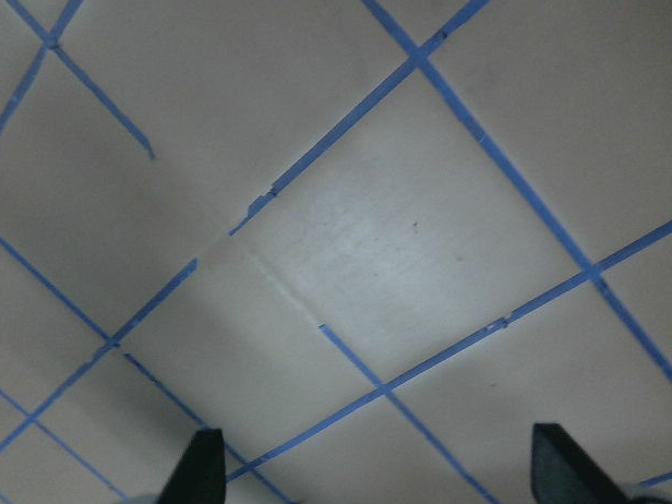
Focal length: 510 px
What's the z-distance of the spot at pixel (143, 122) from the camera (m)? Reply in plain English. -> The range from the camera to the spot at pixel (143, 122) is 0.487 m.
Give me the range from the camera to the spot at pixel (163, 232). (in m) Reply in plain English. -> The spot at pixel (163, 232) has a depth from the camera of 0.538 m.
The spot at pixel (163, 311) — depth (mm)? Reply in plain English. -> The z-distance from the camera to the spot at pixel (163, 311) is 585 mm.
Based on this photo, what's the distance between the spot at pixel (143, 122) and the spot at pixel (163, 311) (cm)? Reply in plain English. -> Between the spot at pixel (143, 122) and the spot at pixel (163, 311), the distance is 21.6 cm.
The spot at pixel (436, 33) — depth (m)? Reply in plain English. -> The spot at pixel (436, 33) lies at roughly 0.395 m from the camera.
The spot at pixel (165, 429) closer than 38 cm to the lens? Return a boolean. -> False
